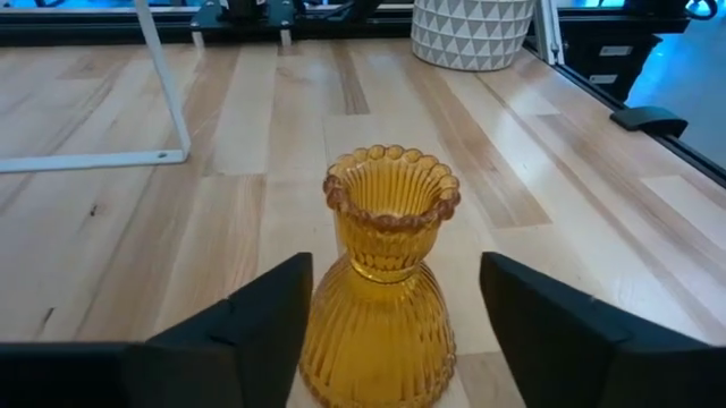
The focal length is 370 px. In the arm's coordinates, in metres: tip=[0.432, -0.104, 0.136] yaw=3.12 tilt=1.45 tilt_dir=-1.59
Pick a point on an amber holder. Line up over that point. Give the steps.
Amber holder: pixel (386, 272)
Spot straight below the gripper: (399, 272)
Error right in the image: about -0.004 m
Error up in the image: about 0.003 m
Image right, in the arm's axes = (cos(yaw), sin(yaw)) = (cos(3.12), sin(3.12)) = (-1.000, 0.022)
Image up, in the arm's axes = (-sin(yaw), cos(yaw)) = (-0.022, -1.000)
Move = error right * image right + error up * image up = -0.004 * (-1.000, 0.022) + 0.003 * (-0.022, -1.000) = (0.004, -0.003) m
Goal = tip + move = (0.432, -0.104) + (0.004, -0.003) = (0.436, -0.107) m
Length of the move = sqrt(0.004^2 + (-0.003)^2) = 0.005 m
Lined up before the move (within 0.02 m)? 0.005 < 0.02, so yes
